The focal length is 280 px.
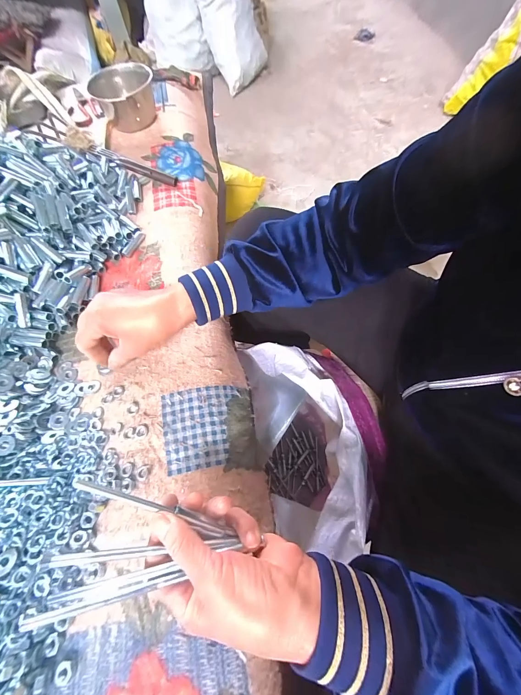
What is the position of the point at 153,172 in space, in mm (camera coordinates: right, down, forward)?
(-178, -292, 464)

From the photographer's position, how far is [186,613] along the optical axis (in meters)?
0.185

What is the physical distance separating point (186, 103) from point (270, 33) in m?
2.116

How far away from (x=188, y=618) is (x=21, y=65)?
2.593 metres

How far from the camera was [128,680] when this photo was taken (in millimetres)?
218

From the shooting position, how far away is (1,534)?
0.241 m

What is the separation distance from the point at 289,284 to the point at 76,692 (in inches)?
15.56

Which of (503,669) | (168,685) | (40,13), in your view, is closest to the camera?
(503,669)

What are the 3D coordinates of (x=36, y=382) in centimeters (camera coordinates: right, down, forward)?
(-26.6, 4.2, 33.1)

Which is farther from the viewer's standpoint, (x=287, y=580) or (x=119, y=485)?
(x=119, y=485)

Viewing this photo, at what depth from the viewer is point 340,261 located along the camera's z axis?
0.305 meters

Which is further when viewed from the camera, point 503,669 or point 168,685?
point 168,685

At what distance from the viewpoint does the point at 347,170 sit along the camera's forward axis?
4.226 ft

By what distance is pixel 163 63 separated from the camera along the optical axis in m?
1.557

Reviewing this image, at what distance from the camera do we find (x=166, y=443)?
0.290 m

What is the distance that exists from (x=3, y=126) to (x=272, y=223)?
620mm

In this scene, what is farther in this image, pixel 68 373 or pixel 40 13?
pixel 40 13

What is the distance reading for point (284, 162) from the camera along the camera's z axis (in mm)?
1365

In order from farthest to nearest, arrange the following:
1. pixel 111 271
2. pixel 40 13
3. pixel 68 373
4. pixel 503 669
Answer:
pixel 40 13
pixel 111 271
pixel 68 373
pixel 503 669

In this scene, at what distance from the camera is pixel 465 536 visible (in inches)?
15.07

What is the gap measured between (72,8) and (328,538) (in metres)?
2.625

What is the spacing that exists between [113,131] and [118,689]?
79.4 cm

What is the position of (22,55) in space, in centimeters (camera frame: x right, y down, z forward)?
(-132.0, -161.7, 154.2)
